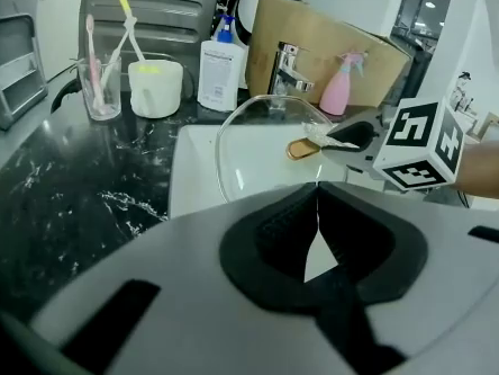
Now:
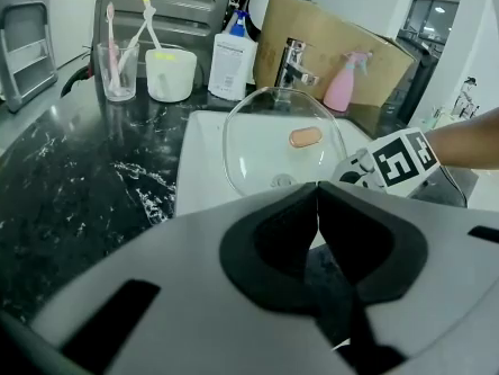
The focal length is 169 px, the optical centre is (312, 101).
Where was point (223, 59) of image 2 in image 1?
[211, 68]
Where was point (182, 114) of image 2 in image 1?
[170, 131]
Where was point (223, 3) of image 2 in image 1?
[210, 8]
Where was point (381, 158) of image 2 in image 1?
moved
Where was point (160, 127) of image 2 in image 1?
[147, 148]
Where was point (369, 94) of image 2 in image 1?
[366, 95]
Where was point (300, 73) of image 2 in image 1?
[294, 80]
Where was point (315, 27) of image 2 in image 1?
[307, 29]
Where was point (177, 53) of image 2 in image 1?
[161, 65]
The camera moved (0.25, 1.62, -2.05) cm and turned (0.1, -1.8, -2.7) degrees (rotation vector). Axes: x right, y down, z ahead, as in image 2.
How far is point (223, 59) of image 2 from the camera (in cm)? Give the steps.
Match in image 1: (211, 68)
Lens distortion: too large to triangulate
Estimated depth ≈ 34.2 cm
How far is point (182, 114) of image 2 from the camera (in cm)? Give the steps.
Match in image 1: (170, 131)
Lens distortion: too large to triangulate
Estimated depth ≈ 26.7 cm
